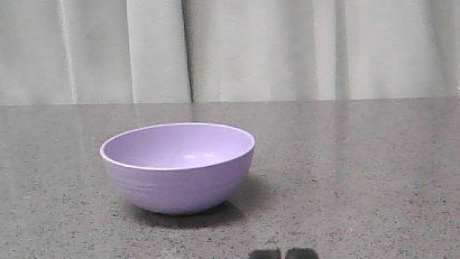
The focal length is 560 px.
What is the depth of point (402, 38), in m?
0.881
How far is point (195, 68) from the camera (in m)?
0.904
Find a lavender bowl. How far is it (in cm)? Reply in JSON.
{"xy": [186, 181], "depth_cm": 43.5}
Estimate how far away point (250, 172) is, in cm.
58.7
